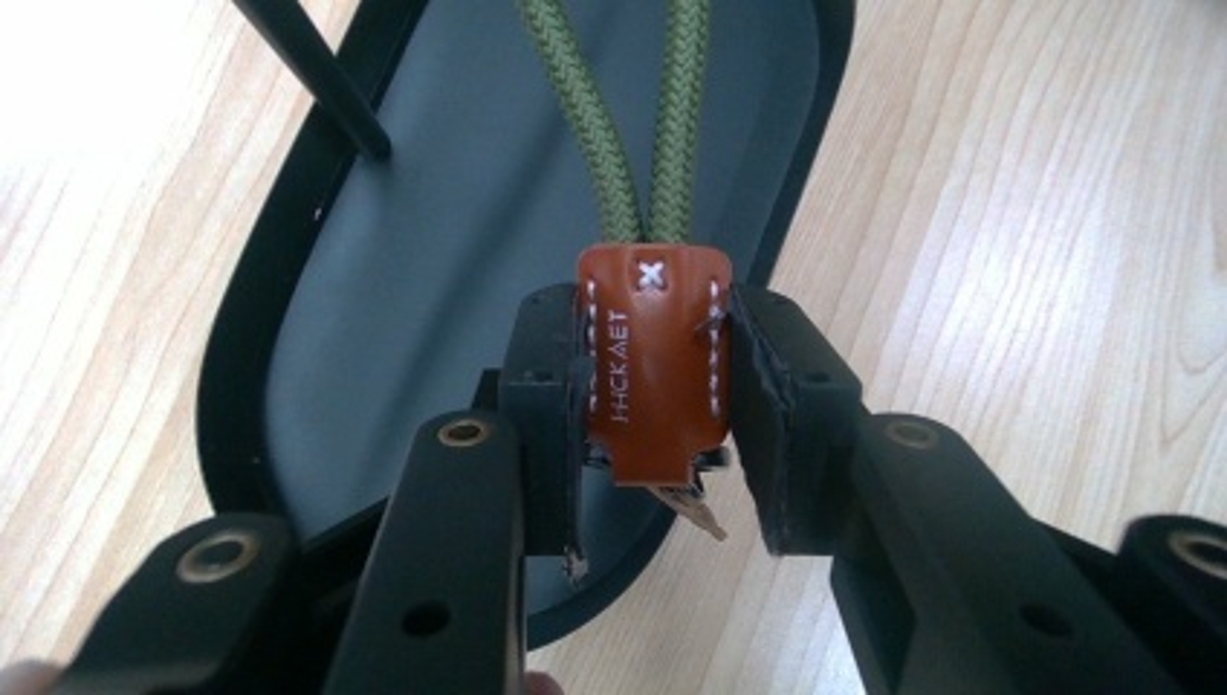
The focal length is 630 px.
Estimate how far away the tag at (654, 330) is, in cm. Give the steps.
Real size ≈ 3.8 cm
Edges: (654, 244), (654, 485)
Apparent size = 485 − 244 = 241 px
Distance = focal length × real size ÷ apparent size = 630 × 3.8 ÷ 241 = 9.9 cm
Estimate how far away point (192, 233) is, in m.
0.222
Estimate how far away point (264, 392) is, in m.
0.218
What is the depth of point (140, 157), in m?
0.223
